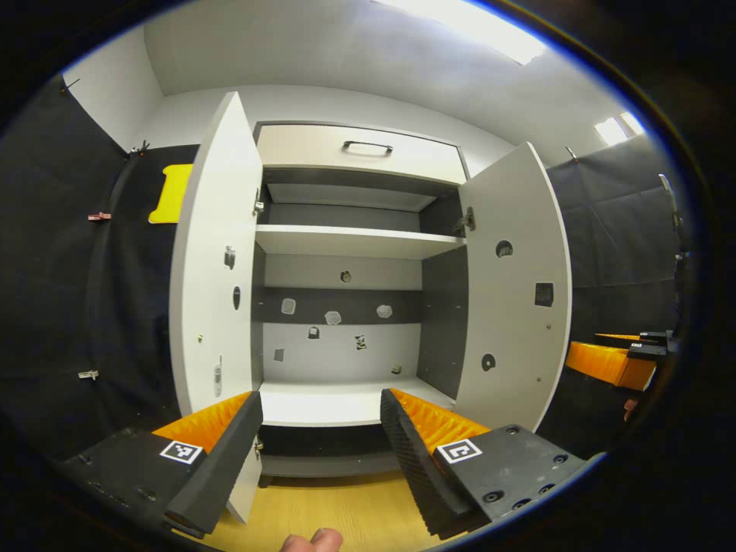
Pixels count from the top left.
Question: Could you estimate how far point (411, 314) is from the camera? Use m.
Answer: 0.814 m.

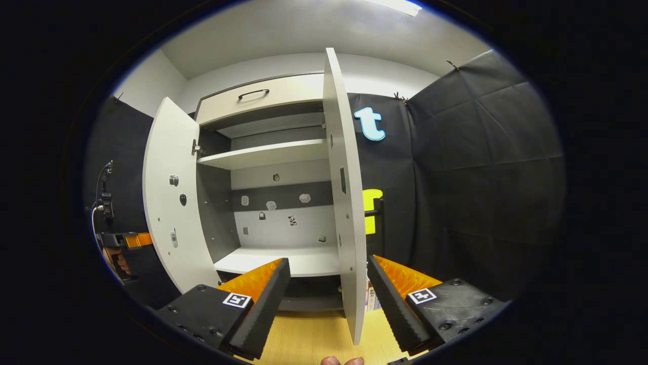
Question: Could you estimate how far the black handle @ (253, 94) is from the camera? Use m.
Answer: 0.334 m.

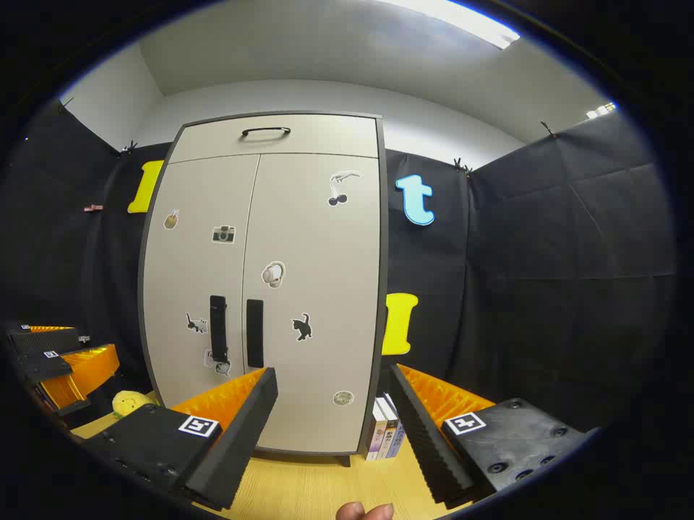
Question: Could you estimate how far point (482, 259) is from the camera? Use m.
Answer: 0.776 m.

